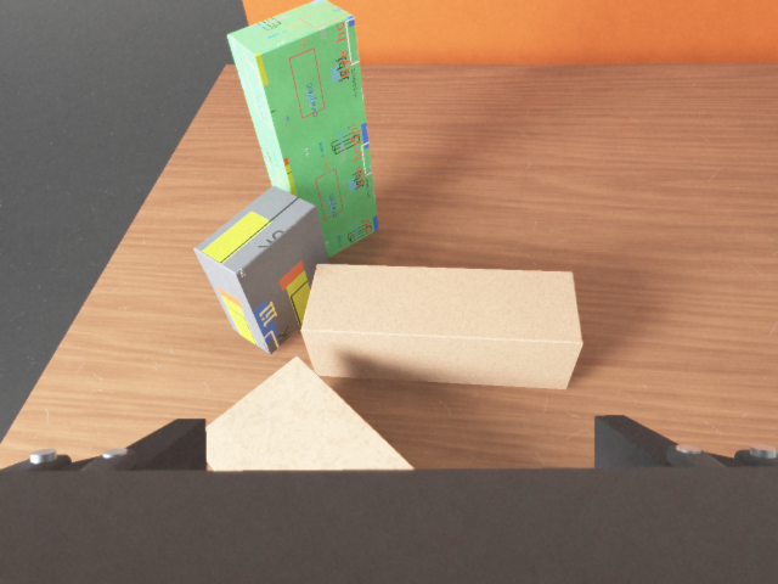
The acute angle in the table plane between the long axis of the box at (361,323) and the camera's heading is 79 degrees.
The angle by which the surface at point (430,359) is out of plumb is 0 degrees.
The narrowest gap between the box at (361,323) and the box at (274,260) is 0.010m.
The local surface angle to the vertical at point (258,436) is 90 degrees.
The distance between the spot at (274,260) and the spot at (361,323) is 0.072m.
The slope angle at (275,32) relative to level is 0 degrees.
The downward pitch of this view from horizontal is 51 degrees.
